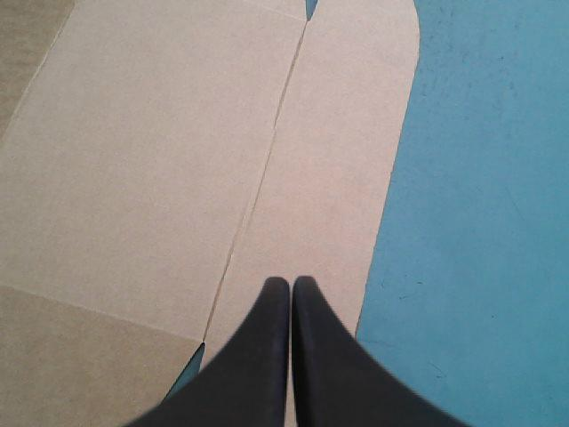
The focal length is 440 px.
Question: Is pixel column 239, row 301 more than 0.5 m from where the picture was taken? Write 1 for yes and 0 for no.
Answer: 0

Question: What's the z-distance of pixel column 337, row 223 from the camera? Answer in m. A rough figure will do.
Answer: Approximately 0.33 m.

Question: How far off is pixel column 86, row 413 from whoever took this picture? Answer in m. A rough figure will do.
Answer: Approximately 0.28 m.

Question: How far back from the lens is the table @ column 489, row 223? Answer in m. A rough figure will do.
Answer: Approximately 0.35 m.

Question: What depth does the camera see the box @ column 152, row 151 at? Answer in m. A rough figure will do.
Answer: Approximately 0.34 m.

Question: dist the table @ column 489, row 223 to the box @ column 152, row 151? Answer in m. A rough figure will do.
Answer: Approximately 0.27 m.

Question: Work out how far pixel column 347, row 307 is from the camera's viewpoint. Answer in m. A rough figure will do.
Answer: Approximately 0.32 m.

